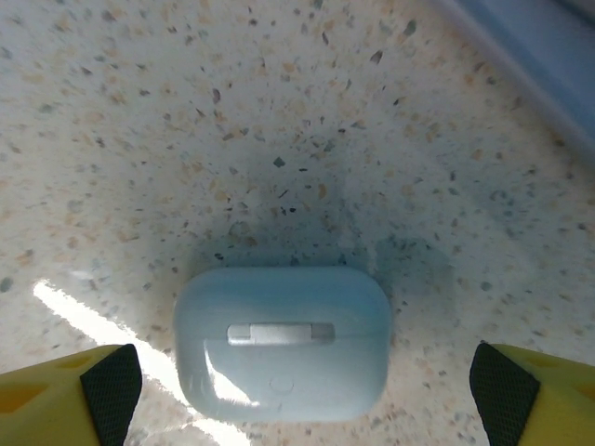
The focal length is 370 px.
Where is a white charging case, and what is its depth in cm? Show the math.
Position in the image: (282, 339)
Edge pixels: (176, 344), (389, 344)
Apparent size = 389 − 176 = 213 px
Physical size ≈ 5.7 cm
Distance = focal length × physical size / apparent size = 370 × 5.7 / 213 = 9.9 cm
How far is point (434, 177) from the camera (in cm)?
10.7
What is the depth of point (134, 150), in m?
0.105
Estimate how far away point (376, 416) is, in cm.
11.9
